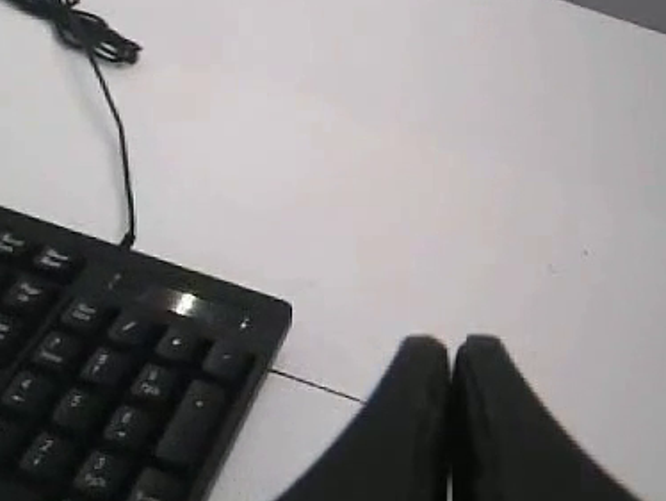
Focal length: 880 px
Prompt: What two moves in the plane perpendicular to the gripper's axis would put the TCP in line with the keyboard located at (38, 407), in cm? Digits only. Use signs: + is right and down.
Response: -13.9, 10.3

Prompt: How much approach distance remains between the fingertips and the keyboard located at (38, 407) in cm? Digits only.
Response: 16.6

